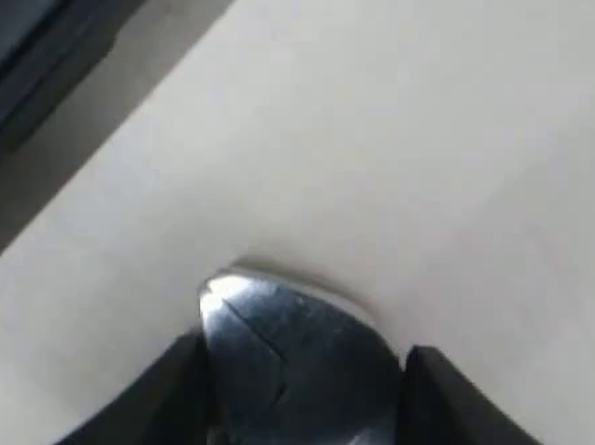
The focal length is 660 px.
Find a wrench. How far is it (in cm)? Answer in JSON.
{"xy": [299, 383], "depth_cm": 11.3}
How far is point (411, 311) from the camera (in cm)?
11.7
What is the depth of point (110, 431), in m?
0.083
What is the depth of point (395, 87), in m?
0.111
